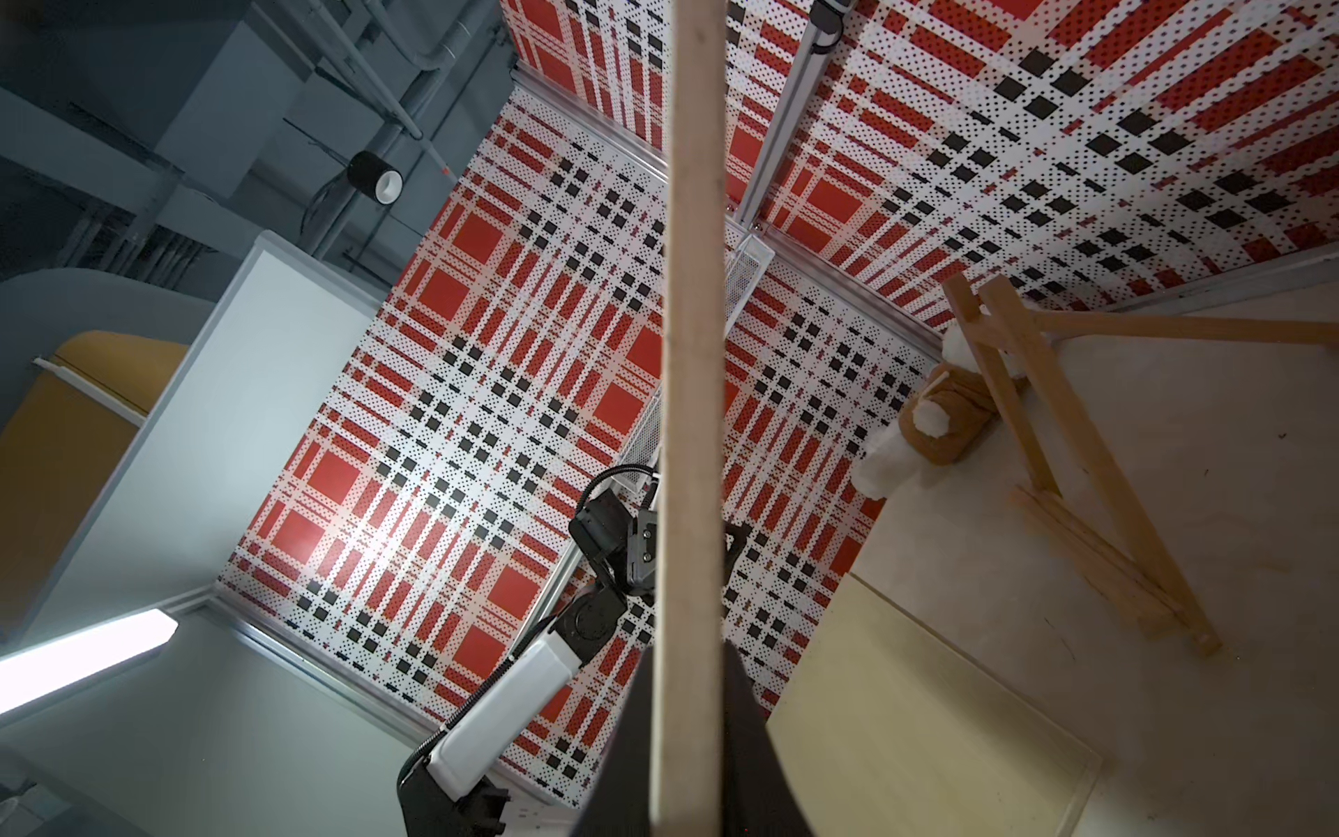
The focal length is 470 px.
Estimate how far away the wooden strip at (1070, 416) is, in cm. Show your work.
Actual size ≈ 27.6 cm
Edge pixels: (991, 280), (1208, 653)
Size in the image = √((1208 − 991)² + (653 − 280)²) = 432 px
Depth = focal length × actual size / size in the image = 470 × 27.6 / 432 = 30.0 cm
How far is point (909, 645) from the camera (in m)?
0.564
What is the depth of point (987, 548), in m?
0.541
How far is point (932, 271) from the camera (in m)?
0.728
